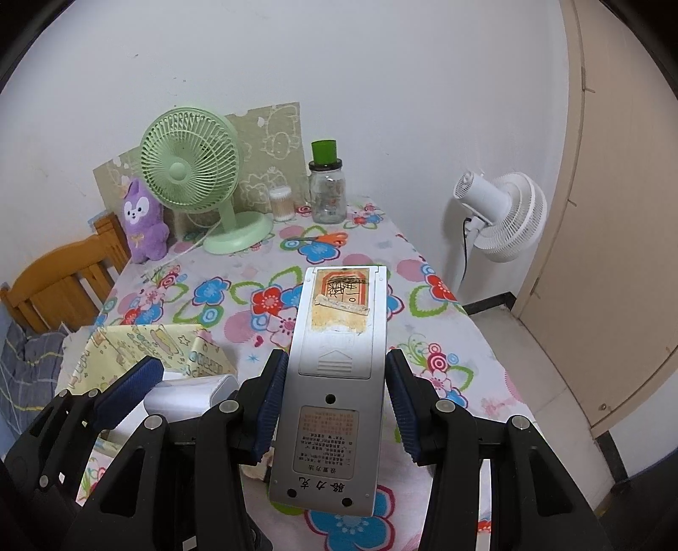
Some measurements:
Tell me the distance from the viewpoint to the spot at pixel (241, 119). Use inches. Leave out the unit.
19.5
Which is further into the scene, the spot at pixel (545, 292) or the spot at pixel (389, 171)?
spot at pixel (545, 292)
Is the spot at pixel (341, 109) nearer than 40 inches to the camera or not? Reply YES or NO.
YES
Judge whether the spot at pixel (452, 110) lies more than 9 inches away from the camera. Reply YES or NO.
YES
